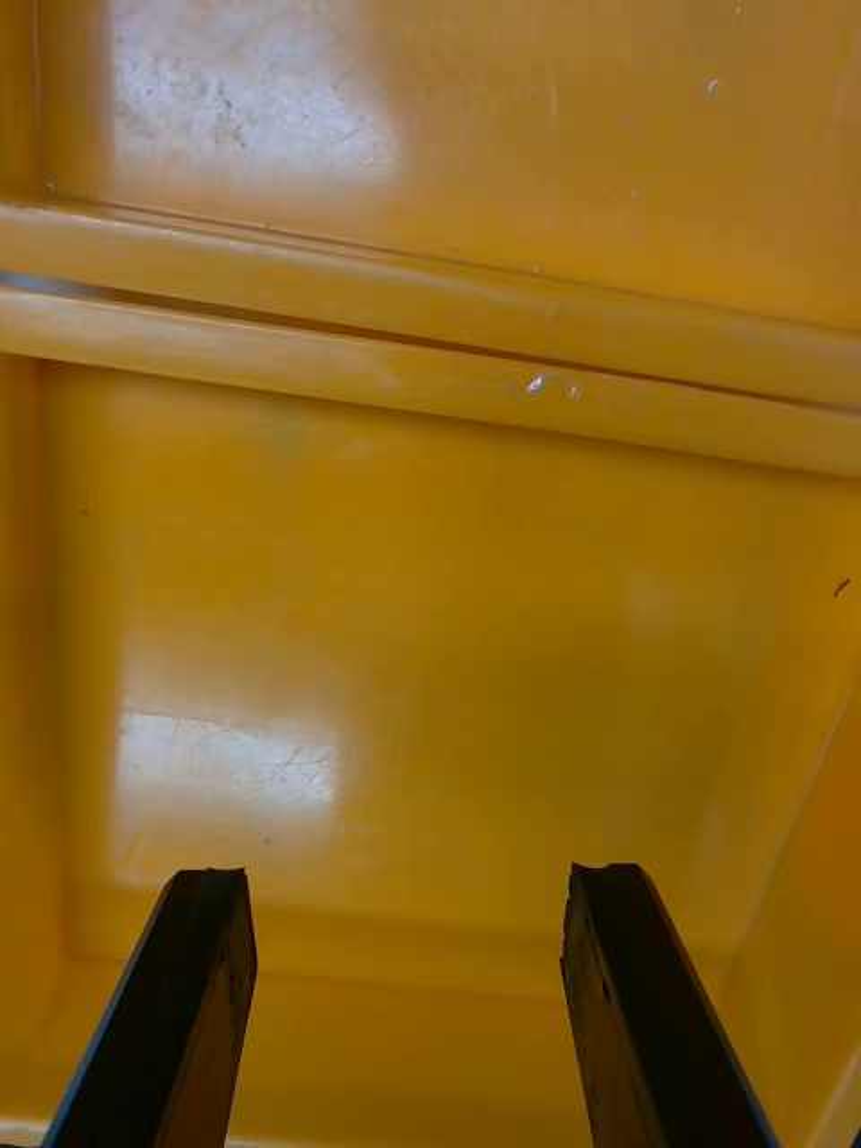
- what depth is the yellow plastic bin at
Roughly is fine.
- 0.23 m
